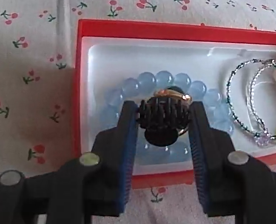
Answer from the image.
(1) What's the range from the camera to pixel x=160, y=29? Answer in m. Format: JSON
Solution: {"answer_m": 0.158}
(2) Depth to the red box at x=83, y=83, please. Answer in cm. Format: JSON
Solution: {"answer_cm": 14.3}
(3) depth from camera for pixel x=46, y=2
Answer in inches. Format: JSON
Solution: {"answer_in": 7.9}
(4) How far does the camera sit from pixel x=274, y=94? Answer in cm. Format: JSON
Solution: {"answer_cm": 17.5}
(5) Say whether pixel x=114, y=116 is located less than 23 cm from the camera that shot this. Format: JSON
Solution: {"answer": true}
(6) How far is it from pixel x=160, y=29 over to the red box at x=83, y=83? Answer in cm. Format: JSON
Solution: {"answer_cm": 5.9}
